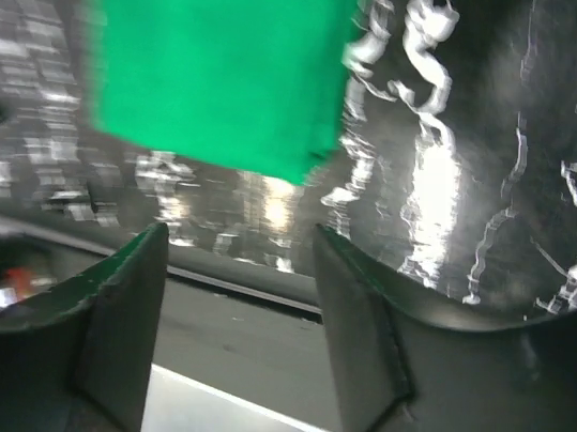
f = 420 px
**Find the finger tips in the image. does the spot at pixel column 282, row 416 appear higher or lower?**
lower

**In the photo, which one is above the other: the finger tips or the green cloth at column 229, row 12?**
the green cloth at column 229, row 12

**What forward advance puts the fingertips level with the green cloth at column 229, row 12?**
roughly 0.167 metres

